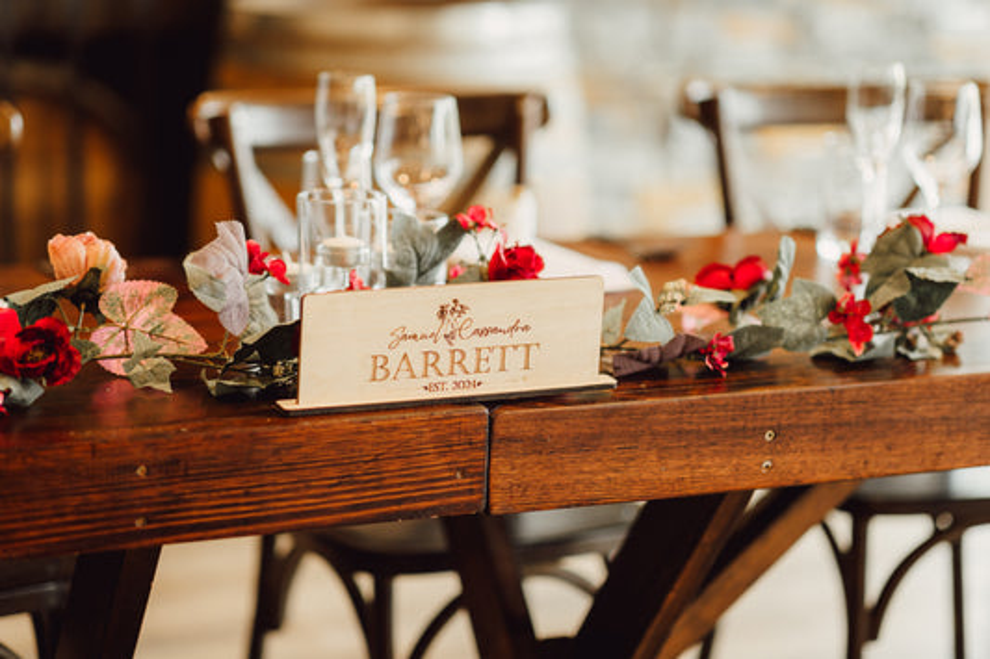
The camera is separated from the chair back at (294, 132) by 9 ft.
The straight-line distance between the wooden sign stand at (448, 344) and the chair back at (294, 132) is 4 ft.
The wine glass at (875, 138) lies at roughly 8 ft from the camera.
